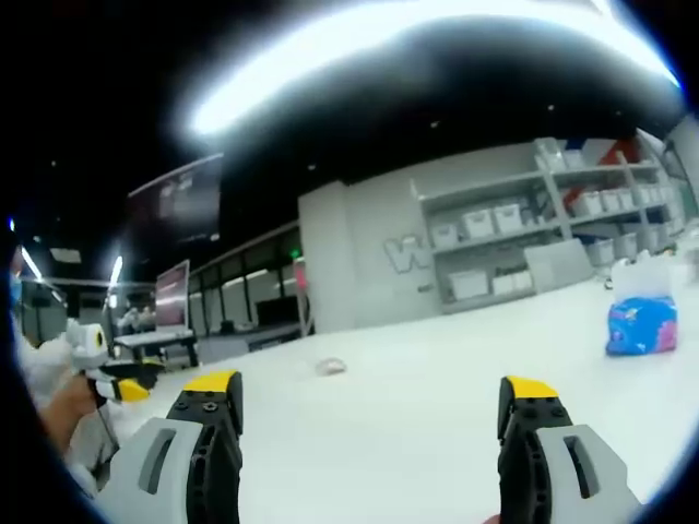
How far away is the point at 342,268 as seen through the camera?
330.1 centimetres

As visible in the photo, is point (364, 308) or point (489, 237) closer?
point (489, 237)

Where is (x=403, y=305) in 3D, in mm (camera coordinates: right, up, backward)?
(530, -452, -3022)

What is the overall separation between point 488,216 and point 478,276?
0.650 meters

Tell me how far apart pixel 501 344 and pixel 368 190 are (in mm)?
3288

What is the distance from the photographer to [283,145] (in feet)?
8.847

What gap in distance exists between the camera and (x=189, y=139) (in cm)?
176.1

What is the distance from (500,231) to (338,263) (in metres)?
2.202

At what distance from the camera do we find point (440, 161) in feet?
10.161

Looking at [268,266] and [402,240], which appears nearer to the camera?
[402,240]

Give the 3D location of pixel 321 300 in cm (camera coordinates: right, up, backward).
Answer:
(-61.9, -43.9, -336.5)

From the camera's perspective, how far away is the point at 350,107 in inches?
91.63

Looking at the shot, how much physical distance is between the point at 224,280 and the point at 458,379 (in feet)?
16.870

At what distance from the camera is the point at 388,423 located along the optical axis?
9.05 inches

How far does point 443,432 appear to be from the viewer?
181 millimetres

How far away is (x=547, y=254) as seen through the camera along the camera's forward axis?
1082mm

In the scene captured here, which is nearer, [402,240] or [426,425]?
[426,425]

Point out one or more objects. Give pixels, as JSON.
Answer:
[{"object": "blue package", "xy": [642, 324]}]
